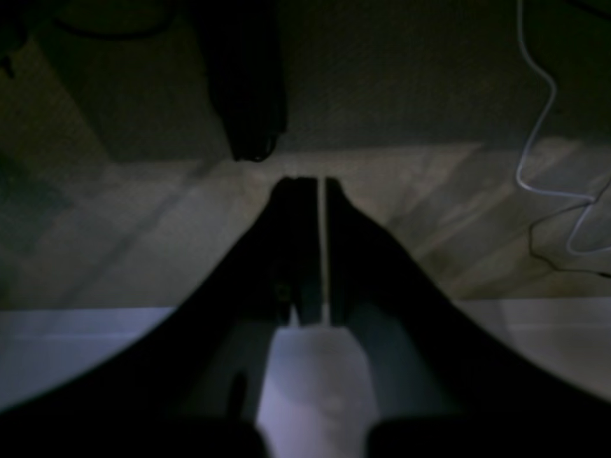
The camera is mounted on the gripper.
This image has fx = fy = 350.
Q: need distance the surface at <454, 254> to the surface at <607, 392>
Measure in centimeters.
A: 73.1
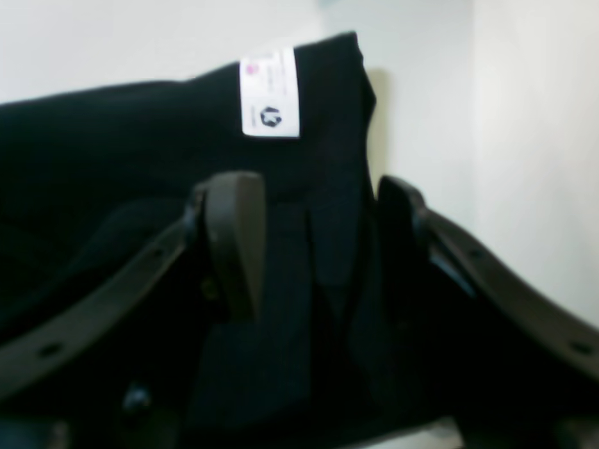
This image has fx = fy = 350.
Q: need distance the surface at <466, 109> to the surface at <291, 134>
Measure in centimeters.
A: 12.4
